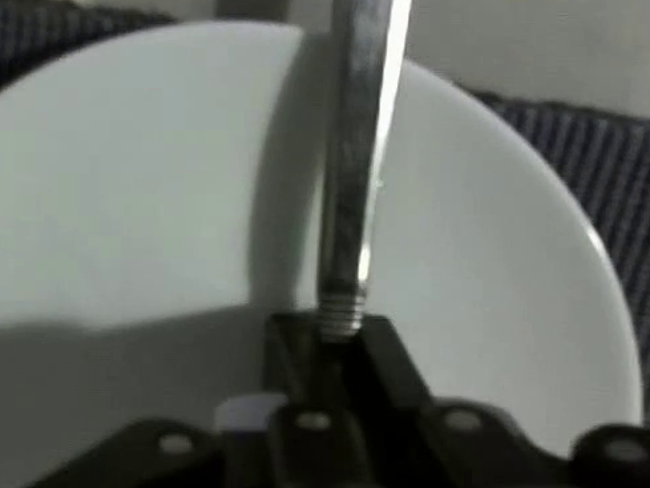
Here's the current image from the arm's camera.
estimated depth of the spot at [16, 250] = 17 centimeters.
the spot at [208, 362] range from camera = 17 centimeters.
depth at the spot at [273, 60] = 16 centimeters.
